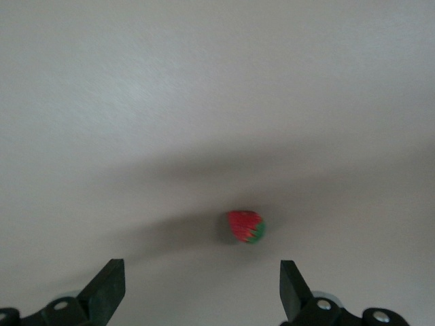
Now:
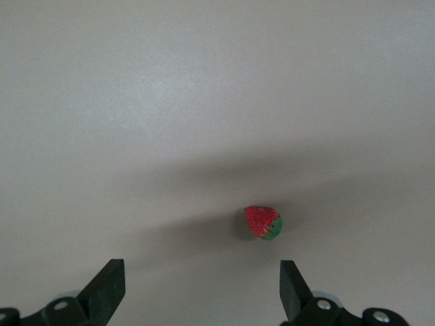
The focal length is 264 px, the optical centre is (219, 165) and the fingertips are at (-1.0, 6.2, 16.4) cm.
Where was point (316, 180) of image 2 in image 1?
[296, 180]
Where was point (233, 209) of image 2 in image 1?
[215, 211]
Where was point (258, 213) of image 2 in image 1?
[241, 218]
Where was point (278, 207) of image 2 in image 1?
[260, 209]
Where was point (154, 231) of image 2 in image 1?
[137, 232]
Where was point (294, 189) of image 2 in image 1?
[276, 190]
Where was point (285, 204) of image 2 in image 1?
[267, 206]
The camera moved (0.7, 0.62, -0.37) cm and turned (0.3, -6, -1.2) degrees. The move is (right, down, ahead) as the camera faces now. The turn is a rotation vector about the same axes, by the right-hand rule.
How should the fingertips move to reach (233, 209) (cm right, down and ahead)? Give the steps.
Same point in image 1: (215, 211)
Lens distortion: small
Corrected for the turn = (215, 211) rotated by (-0.3, 6, 1.2) degrees = (242, 213)
Shift in x = 242 - 233 = 9 px, too small to triangulate
Depth by eye ~ 26.6 cm
Right of the camera = (x - centre x) * depth / focal length = (233 - 219) * 26.6 / 264 = 1.4 cm
Down from the camera = (y - centre y) * depth / focal length = (209 - 165) * 26.6 / 264 = 4.4 cm
Offset = (right, down, depth) - fingertips = (1.4, 4.4, 26.6) - (-1.0, 6.2, 16.4) = (2.4, -1.8, 10.2) cm
Between the fingers? no
